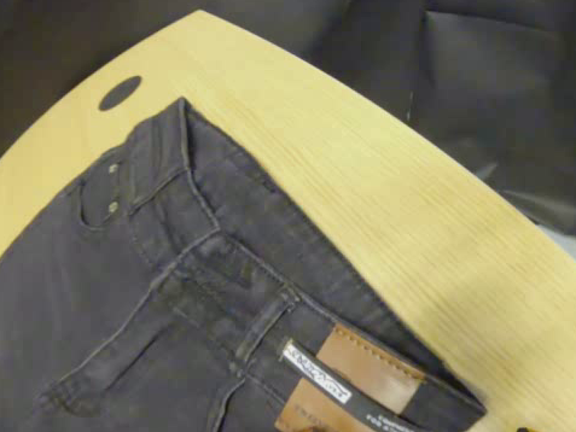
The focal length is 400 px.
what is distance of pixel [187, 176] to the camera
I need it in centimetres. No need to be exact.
23 cm
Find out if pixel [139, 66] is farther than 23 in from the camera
No
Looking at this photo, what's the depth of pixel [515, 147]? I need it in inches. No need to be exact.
31 in
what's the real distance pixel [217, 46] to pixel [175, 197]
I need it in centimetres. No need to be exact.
23 cm
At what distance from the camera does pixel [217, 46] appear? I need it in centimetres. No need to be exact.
37 cm
